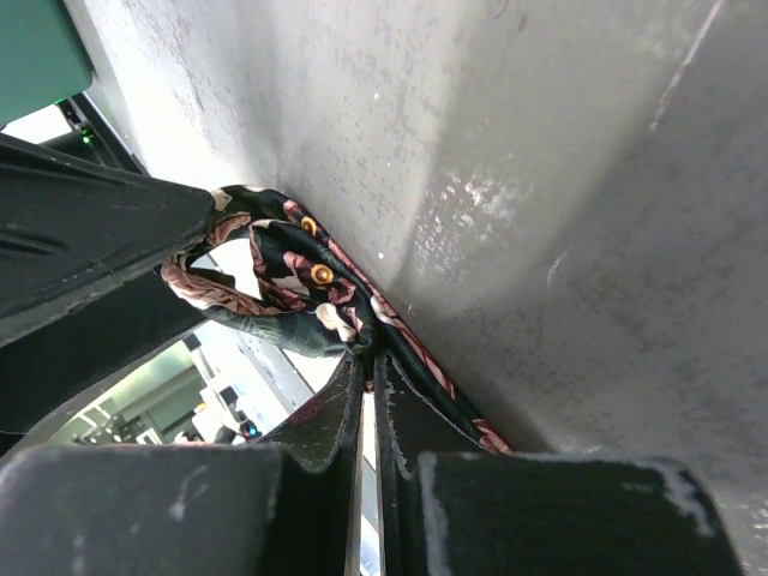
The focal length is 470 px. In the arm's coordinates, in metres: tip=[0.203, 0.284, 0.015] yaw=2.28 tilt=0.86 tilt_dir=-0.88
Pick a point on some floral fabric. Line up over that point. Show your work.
Floral fabric: pixel (318, 309)
Spot straight below the gripper: (385, 346)
Offset right in the image ≈ -0.012 m
Offset up in the image ≈ 0.020 m
Image right, in the arm's axes = (cos(yaw), sin(yaw)) = (cos(2.28), sin(2.28)) = (-0.651, 0.759)
Image up, in the arm's axes = (-sin(yaw), cos(yaw)) = (-0.759, -0.651)
Move = offset right · image right + offset up · image up = -0.012 · (-0.651, 0.759) + 0.020 · (-0.759, -0.651) = (-0.007, -0.022) m
Target = tip + move = (0.203, 0.284) + (-0.007, -0.022) = (0.196, 0.262) m
Length of the move = √((-0.007)² + (-0.022)²) = 0.023 m
Lined up before moving (within 0.02 m)? 0.023 ≥ 0.02, so no
